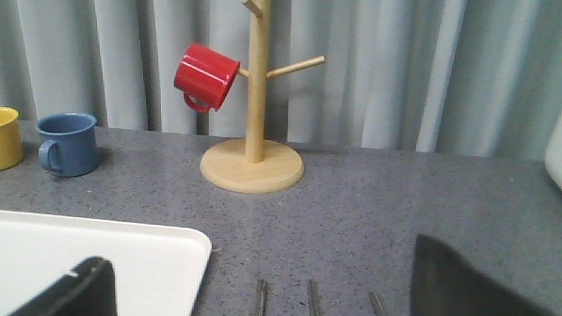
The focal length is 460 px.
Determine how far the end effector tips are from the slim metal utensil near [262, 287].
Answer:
35.1 cm
